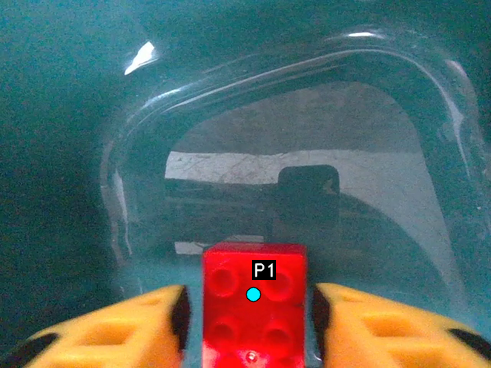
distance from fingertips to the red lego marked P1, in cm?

The fingertips are 0.9 cm from the red lego marked P1.

